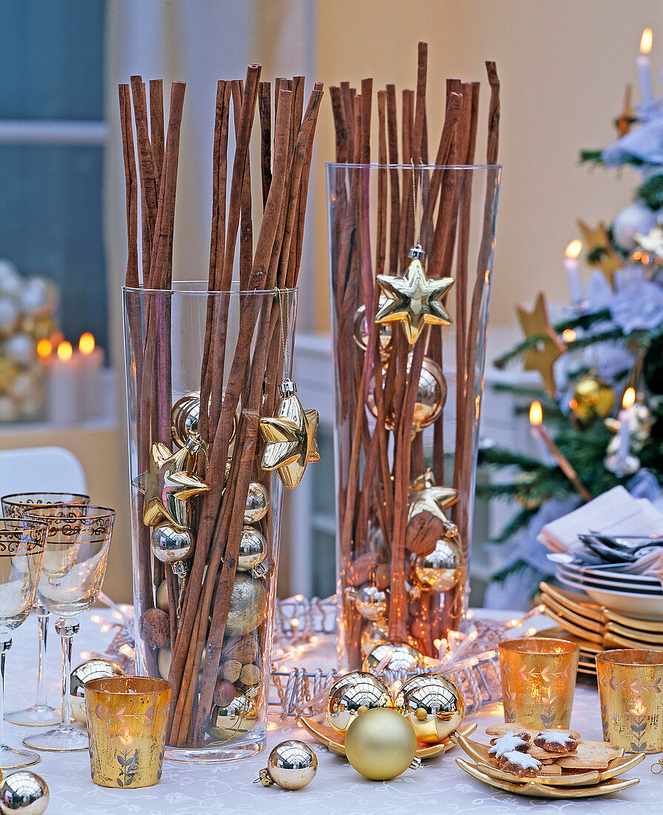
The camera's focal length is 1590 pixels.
| d(the spot at column 75, row 604, the gold votive holder near column 127, row 730) | 131 mm |
| real distance the bundle of cinnamon sticks near column 218, row 382 to the spot at column 411, row 193 | 270 mm |
| camera-to-gold votive holder near column 127, row 730 distance | 1046 mm |
| depth of the tall glass vase near column 408, row 400 | 1289 mm |
| distance the tall glass vase near column 408, row 400 to the gold dish near column 546, row 788 | 361 mm |
| the gold dish near column 546, row 788 depth (from camera) | 1048 mm |
| deeper of the spot at column 411, row 193 and the spot at column 222, row 456 | the spot at column 411, row 193 |
